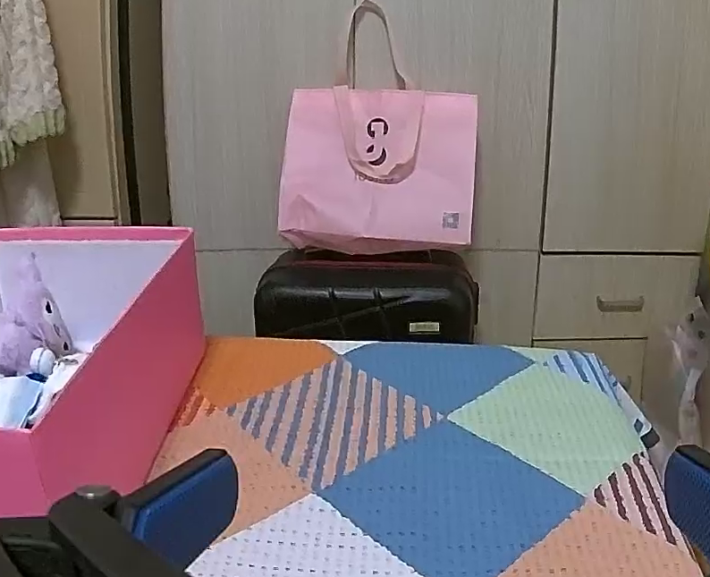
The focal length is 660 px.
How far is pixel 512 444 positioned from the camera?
0.44 m

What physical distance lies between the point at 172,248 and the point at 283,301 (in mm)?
537

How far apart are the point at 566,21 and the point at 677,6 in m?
0.22

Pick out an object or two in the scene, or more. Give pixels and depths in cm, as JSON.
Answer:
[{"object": "pink tote bag", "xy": [381, 172], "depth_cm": 107.0}, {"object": "box", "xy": [14, 400], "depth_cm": 36.8}, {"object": "cloth", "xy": [443, 471], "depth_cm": 40.9}, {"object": "purple plush", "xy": [19, 324], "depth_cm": 42.0}, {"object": "black suitcase", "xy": [367, 297], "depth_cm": 104.1}]

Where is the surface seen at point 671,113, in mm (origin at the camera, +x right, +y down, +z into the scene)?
(582, -334, 1114)

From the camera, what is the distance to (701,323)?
3.911 ft

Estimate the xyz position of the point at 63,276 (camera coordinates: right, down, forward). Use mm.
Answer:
(-254, -11, 541)

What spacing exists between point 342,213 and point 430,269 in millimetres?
170

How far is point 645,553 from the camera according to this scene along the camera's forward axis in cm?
33.0

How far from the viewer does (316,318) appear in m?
1.06

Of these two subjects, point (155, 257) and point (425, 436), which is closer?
point (425, 436)

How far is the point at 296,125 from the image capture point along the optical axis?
1.09 metres

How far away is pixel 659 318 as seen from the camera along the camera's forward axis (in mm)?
1272

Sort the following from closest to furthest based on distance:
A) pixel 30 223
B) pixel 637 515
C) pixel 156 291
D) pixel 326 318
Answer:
1. pixel 637 515
2. pixel 156 291
3. pixel 326 318
4. pixel 30 223

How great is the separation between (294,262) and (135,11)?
69.4 cm

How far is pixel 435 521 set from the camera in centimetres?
36.8

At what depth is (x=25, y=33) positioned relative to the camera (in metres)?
1.09

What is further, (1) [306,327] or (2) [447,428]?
(1) [306,327]
